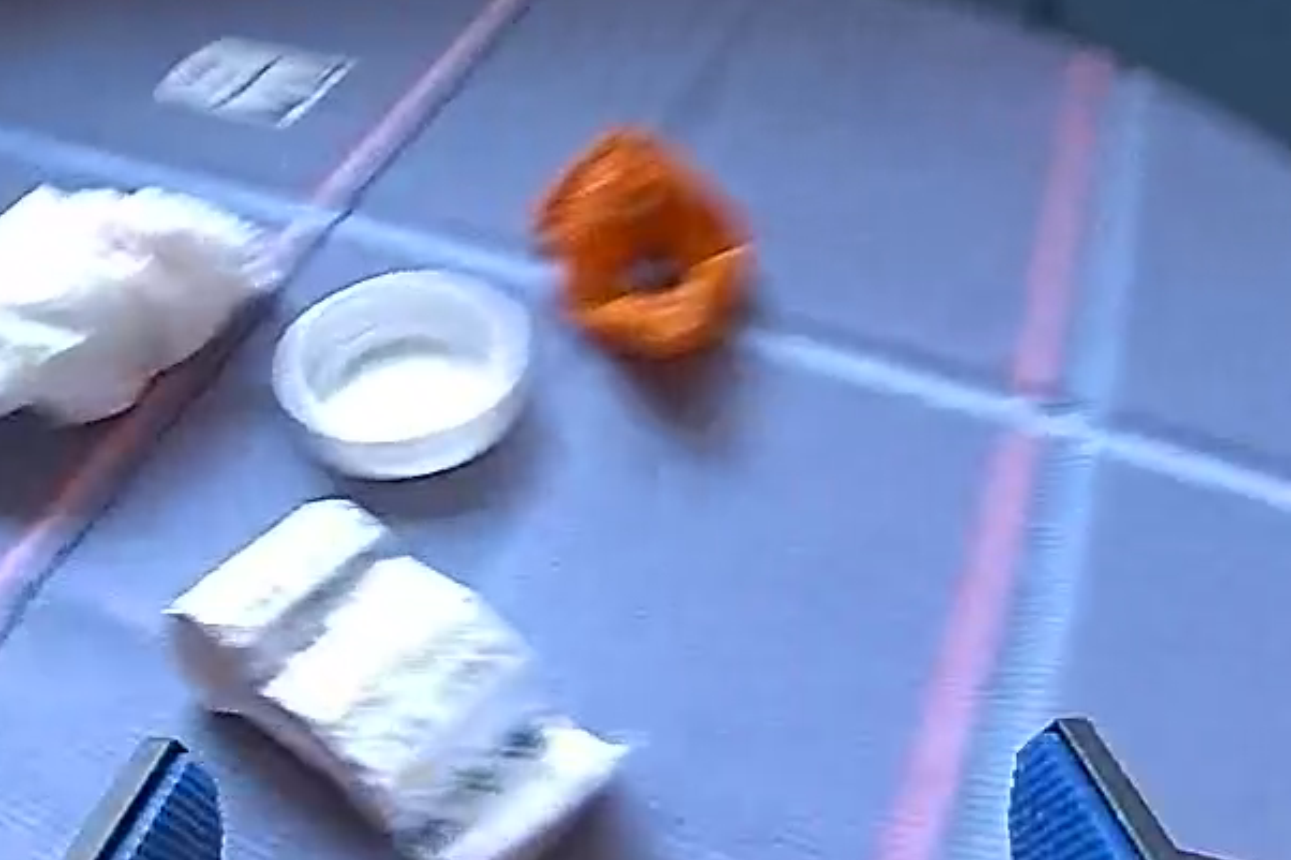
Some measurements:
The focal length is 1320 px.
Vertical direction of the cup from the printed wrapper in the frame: up
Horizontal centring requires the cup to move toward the right.
